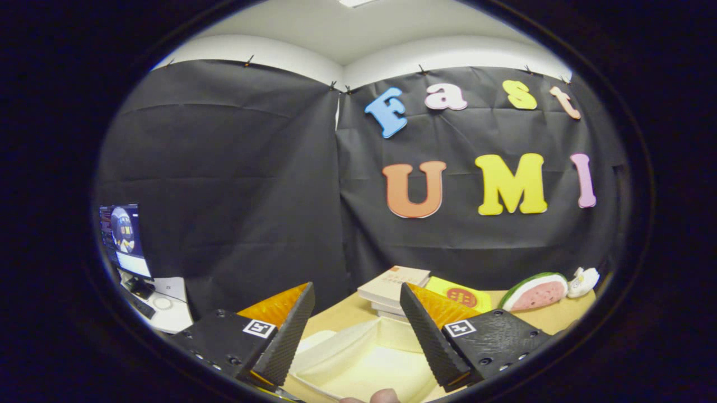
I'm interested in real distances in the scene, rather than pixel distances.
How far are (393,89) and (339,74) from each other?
0.56 meters

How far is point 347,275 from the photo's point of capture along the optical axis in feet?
3.44

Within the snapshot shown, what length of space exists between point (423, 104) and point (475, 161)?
0.47 meters

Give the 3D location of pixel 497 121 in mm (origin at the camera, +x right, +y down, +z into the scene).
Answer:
(668, -473, 611)

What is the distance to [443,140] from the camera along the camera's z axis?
78.9cm

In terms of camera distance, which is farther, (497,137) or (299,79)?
(299,79)

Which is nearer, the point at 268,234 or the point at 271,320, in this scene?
the point at 271,320

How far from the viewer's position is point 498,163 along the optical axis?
25.31 inches

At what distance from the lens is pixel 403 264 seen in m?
0.89

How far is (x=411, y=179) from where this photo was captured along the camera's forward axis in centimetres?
88.8

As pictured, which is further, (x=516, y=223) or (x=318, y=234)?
(x=318, y=234)

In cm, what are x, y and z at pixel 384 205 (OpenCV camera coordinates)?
(11.1, 0.9, 96.9)

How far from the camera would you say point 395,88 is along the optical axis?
890mm

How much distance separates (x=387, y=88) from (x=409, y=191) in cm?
78.1

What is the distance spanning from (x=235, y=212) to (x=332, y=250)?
0.57m

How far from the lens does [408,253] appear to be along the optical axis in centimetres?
88.1

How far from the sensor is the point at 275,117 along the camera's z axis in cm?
74.1

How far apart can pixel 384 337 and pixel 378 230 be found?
27.08 inches

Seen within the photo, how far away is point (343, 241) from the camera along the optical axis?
1.03 metres

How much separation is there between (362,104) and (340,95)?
21.3 centimetres

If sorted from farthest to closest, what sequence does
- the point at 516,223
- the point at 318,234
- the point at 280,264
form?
the point at 318,234 → the point at 280,264 → the point at 516,223

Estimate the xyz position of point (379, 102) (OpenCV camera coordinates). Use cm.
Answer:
(9.7, -72.2, 94.8)

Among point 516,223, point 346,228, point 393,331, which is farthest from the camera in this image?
point 346,228
